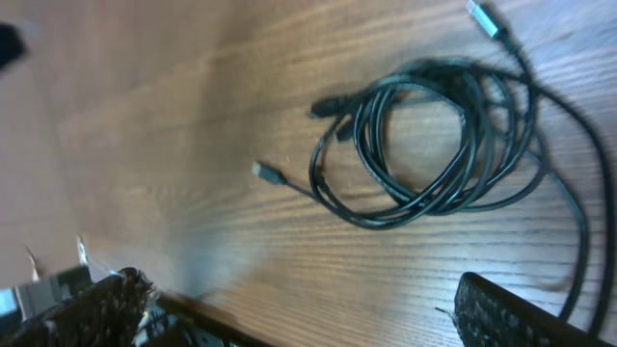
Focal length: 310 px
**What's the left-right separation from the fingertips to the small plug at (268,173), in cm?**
left by 4.2

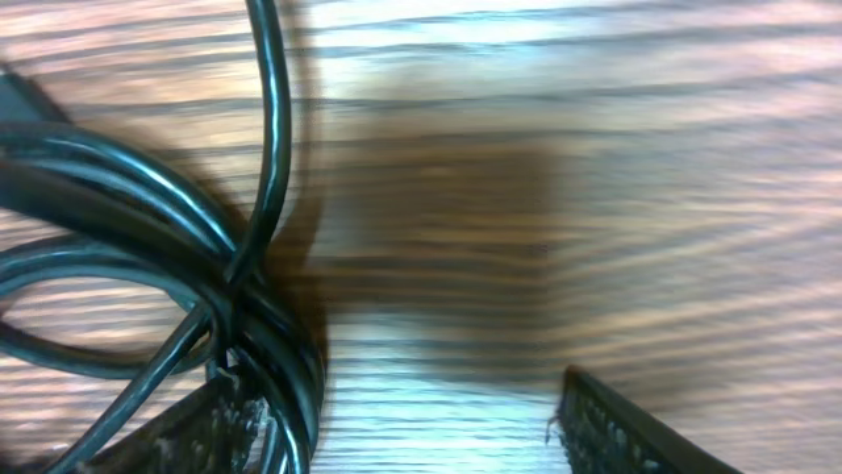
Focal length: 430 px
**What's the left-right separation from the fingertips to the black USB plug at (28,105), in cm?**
left by 8.1

